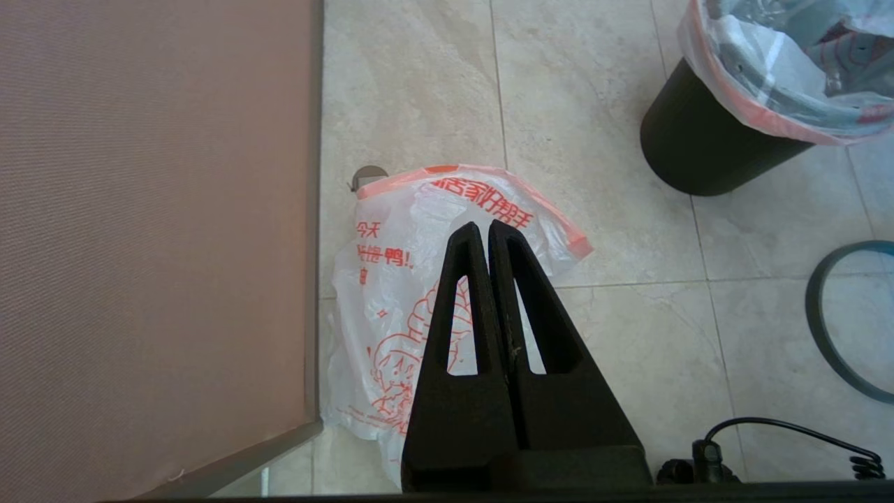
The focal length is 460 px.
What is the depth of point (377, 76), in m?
0.77
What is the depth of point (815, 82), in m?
0.51
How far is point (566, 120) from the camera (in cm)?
77.7
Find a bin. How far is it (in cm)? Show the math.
Pixel: (698, 149)
Edge pixels: (650, 105), (758, 175)
Size in pixels = sqrt((758 - 650)^2 + (175 - 105)^2) = 129 px
True size: about 19.0 cm
Distance from the camera = focal length * true size / size in pixels = 460 * 19.0 / 129 = 67.8 cm
